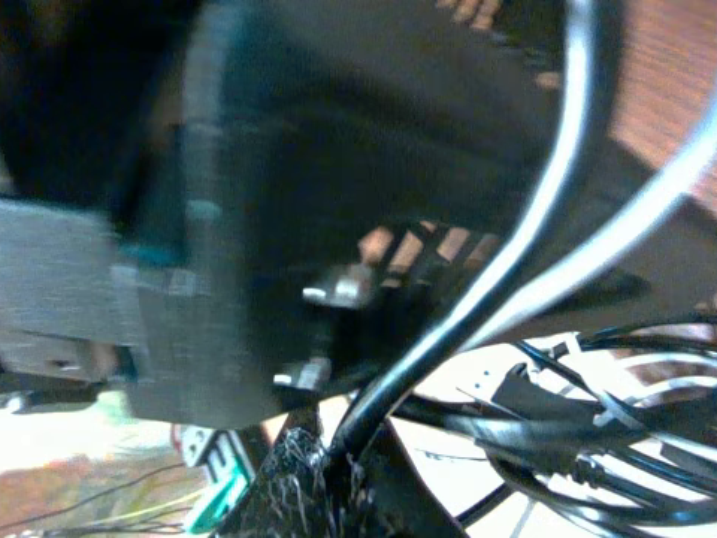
(1) Depth to the point at (635,44), please. (Unit: centimeters) A rough figure will do. Answer in JSON.
Solution: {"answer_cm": 19}
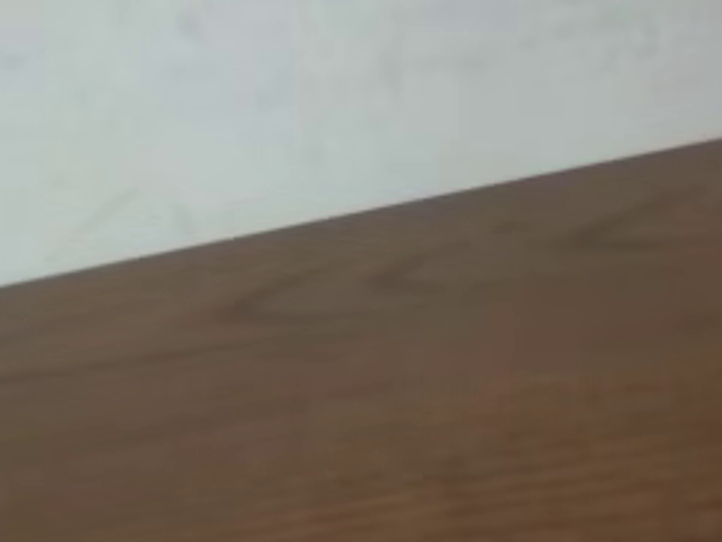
(2) Depth to the point at (258,170), please. (Unit: centimeters) A rough figure will do. Answer in JSON.
Solution: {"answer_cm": 61}
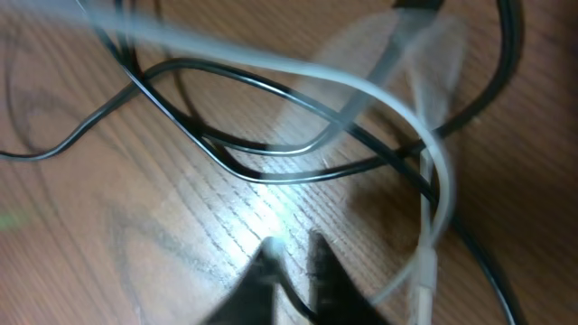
(3) Depth to the point at (218,185), please. (Unit: centimeters) A rough figure will do. Answer in JSON.
Solution: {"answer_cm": 15}
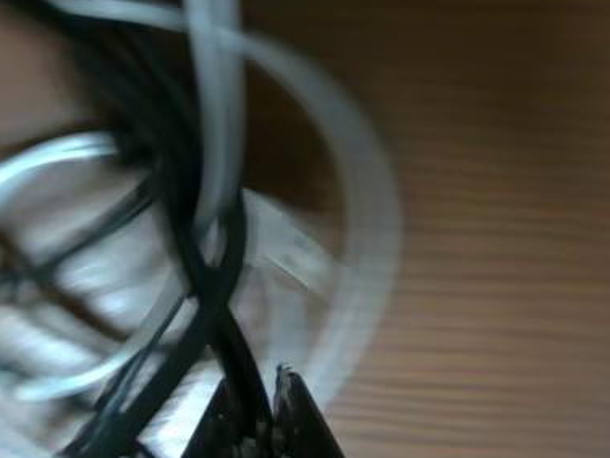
(4) Depth to the point at (185,120), please. (Unit: centimeters) A rough figure will do. Answer in JSON.
Solution: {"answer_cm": 12}
